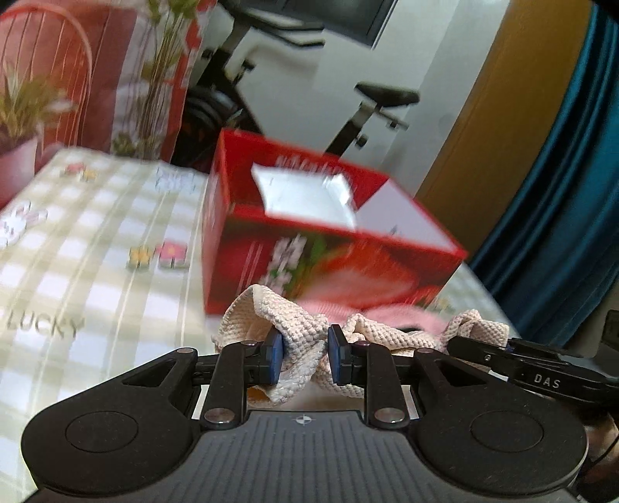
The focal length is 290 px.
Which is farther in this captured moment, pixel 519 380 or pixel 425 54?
pixel 425 54

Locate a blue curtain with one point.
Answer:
(573,174)

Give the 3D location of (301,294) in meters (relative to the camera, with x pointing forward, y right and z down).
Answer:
(0.291, -0.004, 0.033)

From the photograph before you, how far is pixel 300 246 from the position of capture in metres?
0.249

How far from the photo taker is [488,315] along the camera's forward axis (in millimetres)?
488

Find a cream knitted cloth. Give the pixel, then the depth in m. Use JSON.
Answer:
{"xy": [298, 341], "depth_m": 0.131}

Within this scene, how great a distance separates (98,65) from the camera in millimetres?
374

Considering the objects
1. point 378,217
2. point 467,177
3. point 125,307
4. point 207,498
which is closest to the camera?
point 207,498

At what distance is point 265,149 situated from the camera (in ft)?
1.317

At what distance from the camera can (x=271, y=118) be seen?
1.255 metres

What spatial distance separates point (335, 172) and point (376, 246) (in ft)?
0.741

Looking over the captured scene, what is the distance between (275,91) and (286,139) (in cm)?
25.2

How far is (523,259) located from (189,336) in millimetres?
967

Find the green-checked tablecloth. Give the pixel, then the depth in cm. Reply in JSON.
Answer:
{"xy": [97, 248], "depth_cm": 28.0}

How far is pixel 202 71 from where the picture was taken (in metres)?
0.895

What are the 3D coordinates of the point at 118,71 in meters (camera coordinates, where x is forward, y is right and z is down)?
(0.455, -0.440, -0.449)

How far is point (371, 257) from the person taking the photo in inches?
11.08

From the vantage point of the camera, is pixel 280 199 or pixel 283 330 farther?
pixel 280 199

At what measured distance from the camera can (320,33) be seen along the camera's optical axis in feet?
3.314

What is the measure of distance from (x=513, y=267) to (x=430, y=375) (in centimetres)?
96.9
